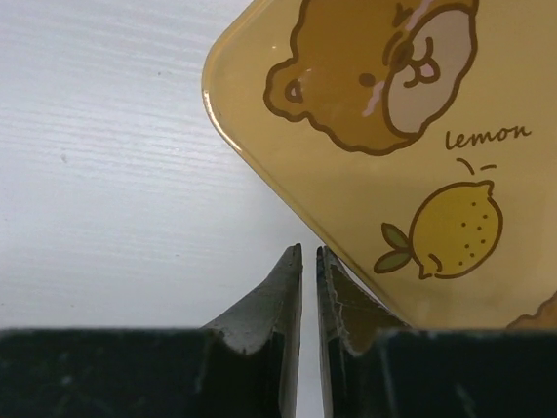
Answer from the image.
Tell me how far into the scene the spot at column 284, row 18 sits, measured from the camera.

Approx. 4.5 inches.

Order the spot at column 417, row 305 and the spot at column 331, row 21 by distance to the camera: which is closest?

The spot at column 331, row 21.

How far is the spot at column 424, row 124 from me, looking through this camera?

Approx. 4.7 inches.

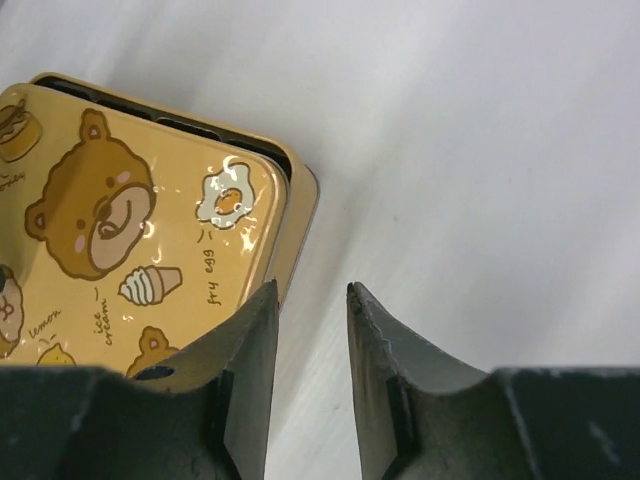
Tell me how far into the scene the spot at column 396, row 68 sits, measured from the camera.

Approx. 10.5 inches.

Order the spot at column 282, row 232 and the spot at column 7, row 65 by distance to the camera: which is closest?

The spot at column 282, row 232.

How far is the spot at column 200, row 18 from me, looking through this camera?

Approx. 11.6 inches.

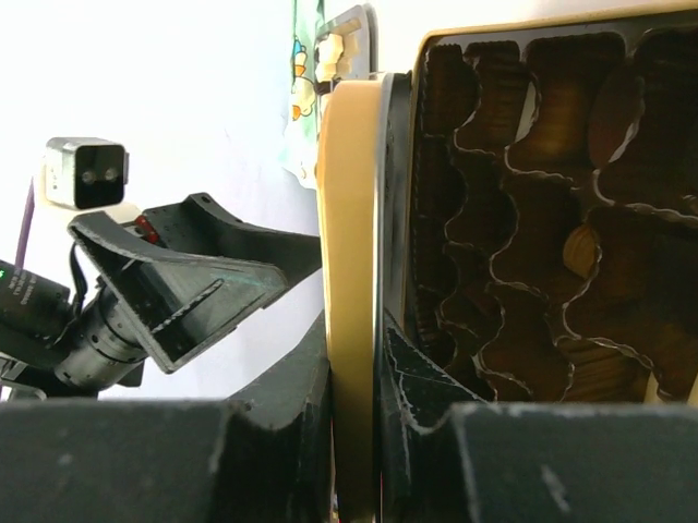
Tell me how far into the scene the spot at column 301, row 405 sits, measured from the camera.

Approx. 2.9 inches.

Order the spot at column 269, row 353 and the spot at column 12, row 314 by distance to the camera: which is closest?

The spot at column 12, row 314.

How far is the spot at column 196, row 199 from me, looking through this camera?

Approx. 13.7 inches.

